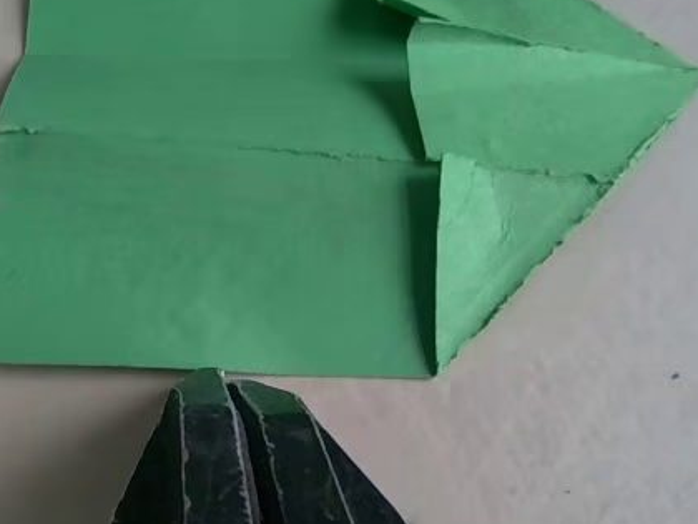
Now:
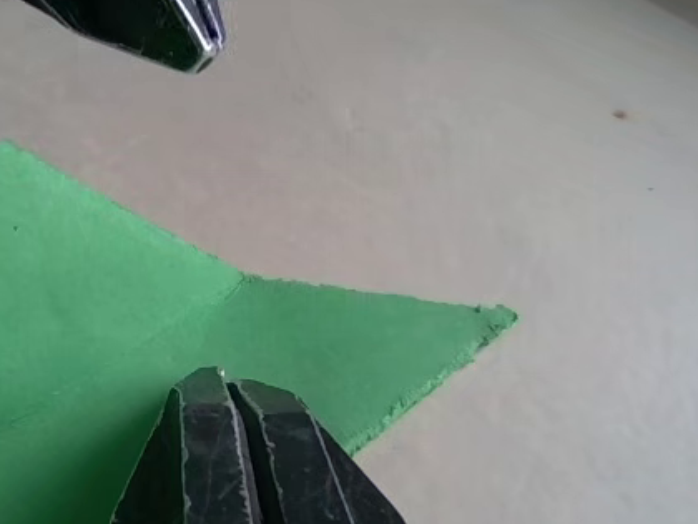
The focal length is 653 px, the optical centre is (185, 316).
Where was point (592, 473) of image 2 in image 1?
out of view
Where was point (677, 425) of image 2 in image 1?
out of view
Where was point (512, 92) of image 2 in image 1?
out of view
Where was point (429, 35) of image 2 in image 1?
out of view
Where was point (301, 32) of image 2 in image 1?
out of view
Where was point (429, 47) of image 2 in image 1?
out of view
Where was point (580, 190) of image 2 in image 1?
out of view
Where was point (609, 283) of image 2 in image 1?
out of view
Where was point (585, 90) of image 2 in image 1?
out of view
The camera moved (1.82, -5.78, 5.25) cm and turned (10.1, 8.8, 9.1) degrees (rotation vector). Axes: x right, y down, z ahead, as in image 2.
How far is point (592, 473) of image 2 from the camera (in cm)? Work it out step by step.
In image 1: out of view, so can't triangulate
Estimated depth ≈ 9.9 cm
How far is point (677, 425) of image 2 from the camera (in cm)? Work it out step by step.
In image 1: out of view, so can't triangulate
Estimated depth ≈ 10.5 cm
